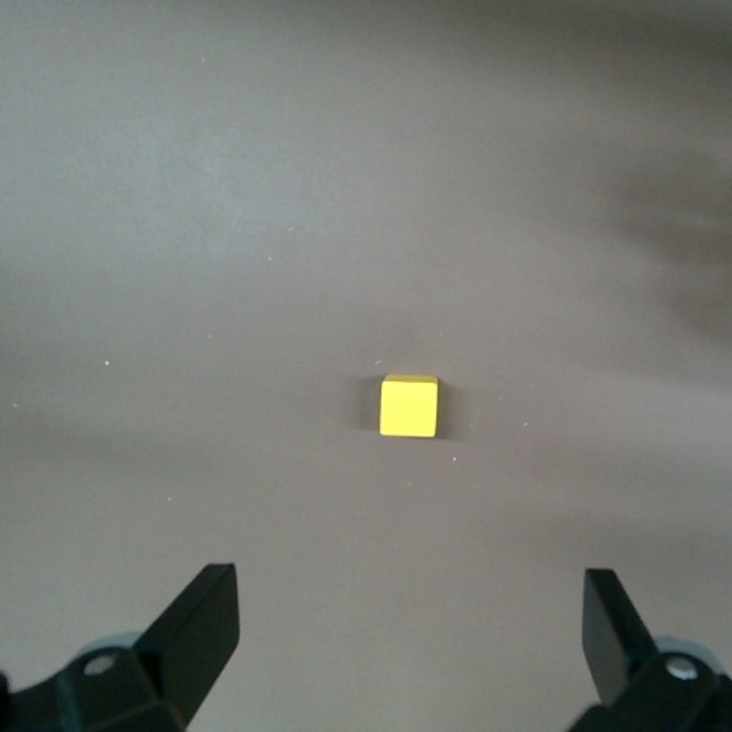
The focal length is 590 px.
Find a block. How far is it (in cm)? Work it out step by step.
Pixel: (409, 397)
Edges: (408, 375), (408, 436)
Size in the image = 436 − 375 = 61 px
Real size ≈ 5.5 cm
Depth = focal length × real size / size in the image = 590 × 5.5 / 61 = 53.2 cm
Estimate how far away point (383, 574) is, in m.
0.596
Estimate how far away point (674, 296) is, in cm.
56.5
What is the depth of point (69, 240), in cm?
55.9
